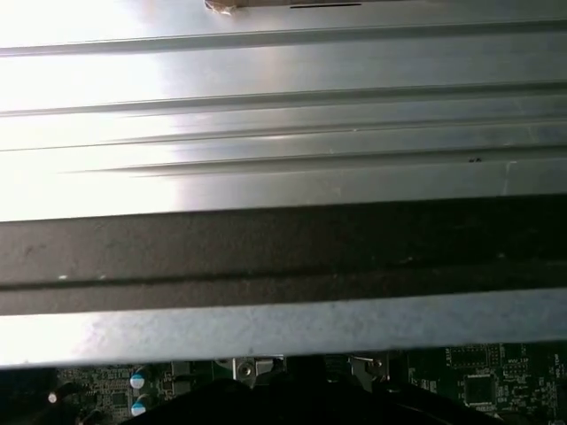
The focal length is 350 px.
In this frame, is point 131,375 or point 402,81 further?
point 402,81

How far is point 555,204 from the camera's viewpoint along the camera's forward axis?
0.141 ft

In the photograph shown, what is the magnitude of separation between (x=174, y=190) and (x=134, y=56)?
87mm

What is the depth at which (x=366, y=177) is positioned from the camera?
22.5 centimetres

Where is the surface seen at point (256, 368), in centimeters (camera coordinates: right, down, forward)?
(-1.3, 8.0, 18.4)

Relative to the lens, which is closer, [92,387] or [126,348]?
[126,348]

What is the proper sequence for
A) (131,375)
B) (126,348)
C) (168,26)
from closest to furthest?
(126,348) < (131,375) < (168,26)

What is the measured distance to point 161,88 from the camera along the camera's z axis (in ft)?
0.713

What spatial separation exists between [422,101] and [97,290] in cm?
22.6

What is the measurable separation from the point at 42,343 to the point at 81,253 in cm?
1.3

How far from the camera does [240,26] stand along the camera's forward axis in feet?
0.712

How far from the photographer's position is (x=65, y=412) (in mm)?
190

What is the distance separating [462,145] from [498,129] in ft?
0.082

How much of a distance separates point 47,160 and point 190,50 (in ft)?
0.372

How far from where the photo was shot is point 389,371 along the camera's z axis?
191 mm

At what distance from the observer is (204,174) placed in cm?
22.4

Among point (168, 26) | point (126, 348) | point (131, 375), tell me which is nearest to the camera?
point (126, 348)

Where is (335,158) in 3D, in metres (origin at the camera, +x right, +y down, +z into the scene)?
(0.034, -0.037, 0.225)

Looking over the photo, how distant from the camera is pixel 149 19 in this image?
217 millimetres

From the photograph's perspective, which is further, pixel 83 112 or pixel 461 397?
pixel 83 112

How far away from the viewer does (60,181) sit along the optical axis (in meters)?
0.222

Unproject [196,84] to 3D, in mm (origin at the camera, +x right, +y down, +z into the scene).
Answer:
(-53, -82, 218)
